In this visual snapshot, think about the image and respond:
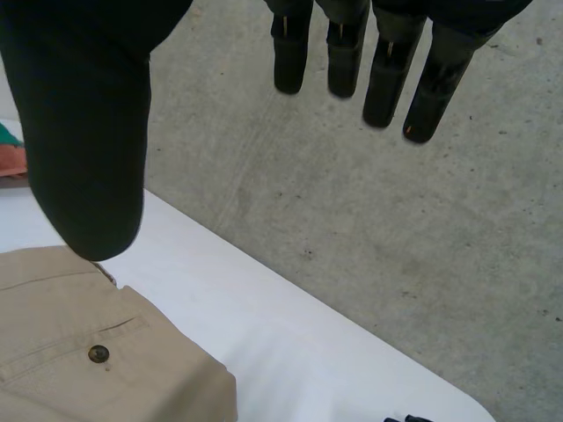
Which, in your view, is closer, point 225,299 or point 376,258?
point 225,299

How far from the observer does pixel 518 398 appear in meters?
0.63

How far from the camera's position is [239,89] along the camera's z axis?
28.75 inches

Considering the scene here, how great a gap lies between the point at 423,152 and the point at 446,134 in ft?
0.16

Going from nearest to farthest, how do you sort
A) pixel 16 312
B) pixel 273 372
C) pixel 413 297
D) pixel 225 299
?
pixel 16 312
pixel 273 372
pixel 225 299
pixel 413 297

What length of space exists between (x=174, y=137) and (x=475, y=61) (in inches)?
24.30

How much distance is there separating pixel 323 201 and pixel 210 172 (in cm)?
25.9

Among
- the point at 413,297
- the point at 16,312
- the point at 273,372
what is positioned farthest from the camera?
the point at 413,297

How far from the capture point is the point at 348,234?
693 millimetres

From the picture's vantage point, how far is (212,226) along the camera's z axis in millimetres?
784

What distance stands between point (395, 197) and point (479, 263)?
7.52 inches

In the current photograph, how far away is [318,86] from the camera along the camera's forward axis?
2.233 ft

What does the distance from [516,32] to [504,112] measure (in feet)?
0.43

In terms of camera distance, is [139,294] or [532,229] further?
[532,229]

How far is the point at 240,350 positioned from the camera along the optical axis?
45.3 centimetres

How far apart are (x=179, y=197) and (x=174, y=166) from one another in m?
0.07

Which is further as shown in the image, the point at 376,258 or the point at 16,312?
the point at 376,258

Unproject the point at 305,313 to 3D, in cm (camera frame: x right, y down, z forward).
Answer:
(5.0, 19.4, 63.9)

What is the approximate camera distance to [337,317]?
686 millimetres

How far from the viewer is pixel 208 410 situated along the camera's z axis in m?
0.34

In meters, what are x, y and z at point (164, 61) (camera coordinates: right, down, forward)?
(-0.258, -0.331, 0.778)

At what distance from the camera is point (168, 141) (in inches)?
31.35

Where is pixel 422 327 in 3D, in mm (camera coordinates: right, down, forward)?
(279, 231, 668)
